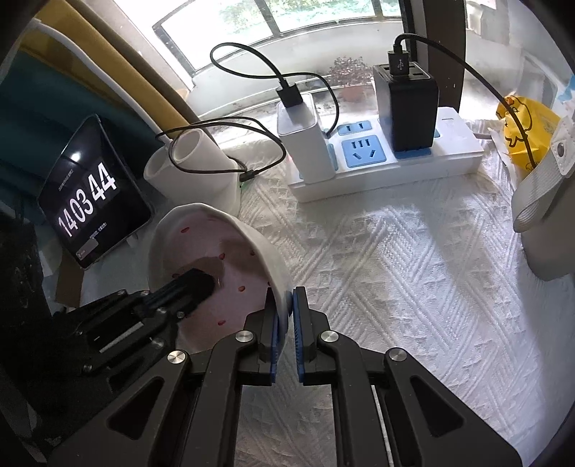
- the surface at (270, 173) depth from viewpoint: 22.5 cm
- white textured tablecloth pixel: (395, 273)
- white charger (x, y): (298, 144)
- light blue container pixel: light blue container not visible
